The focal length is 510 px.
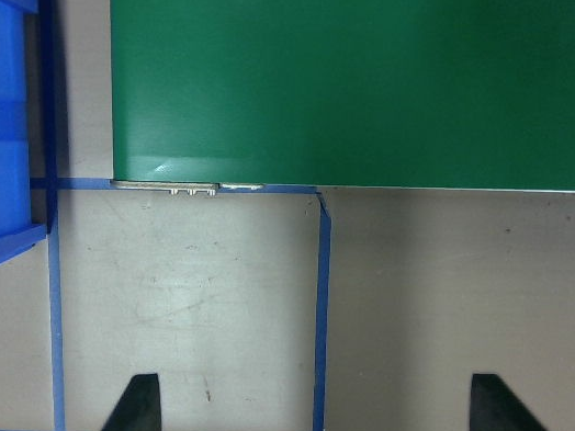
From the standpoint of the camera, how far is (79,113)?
43.3cm

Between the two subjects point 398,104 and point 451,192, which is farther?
point 451,192

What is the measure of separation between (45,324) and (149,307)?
0.10 metres

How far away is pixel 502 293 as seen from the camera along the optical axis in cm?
46.1

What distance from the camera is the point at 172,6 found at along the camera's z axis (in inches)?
13.97

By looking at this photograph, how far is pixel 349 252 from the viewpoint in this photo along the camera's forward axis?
1.490 ft

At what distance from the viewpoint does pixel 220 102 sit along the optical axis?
36.7cm

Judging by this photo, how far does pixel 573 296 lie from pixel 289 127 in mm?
305

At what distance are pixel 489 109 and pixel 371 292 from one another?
186 millimetres

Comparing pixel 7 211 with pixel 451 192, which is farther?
pixel 451 192

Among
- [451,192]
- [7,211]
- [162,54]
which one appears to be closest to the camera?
[162,54]

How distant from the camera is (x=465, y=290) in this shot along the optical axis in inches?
18.13

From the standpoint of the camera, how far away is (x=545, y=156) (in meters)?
0.37

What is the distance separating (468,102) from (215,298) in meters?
0.27

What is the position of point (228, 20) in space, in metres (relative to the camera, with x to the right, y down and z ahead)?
(-0.042, -0.139, 0.358)

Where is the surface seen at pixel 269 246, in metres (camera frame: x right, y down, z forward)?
(-0.016, 0.027, 0.453)

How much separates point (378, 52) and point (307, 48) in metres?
0.05

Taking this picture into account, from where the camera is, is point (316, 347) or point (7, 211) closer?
point (7, 211)

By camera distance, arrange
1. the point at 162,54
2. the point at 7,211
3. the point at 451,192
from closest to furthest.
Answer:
the point at 162,54 < the point at 7,211 < the point at 451,192

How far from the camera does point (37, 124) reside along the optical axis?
0.43m

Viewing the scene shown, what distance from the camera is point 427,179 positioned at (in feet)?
1.23

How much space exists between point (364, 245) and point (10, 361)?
0.34 m

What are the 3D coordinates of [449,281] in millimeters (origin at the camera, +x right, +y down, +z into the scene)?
(145, 59, 459)
